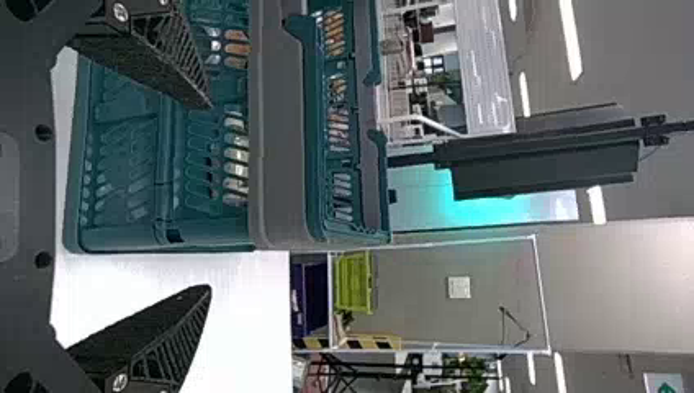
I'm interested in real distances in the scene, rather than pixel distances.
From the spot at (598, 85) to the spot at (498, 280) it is 268.9 cm.
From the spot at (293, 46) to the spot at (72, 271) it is 28.4 cm.
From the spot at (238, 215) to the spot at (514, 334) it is 215.7 cm.
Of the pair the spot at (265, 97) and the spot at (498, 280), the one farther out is the spot at (498, 280).
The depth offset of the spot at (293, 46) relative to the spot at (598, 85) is -325.2 cm.
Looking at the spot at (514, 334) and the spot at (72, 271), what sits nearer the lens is the spot at (72, 271).
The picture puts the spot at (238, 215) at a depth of 28.1 cm.
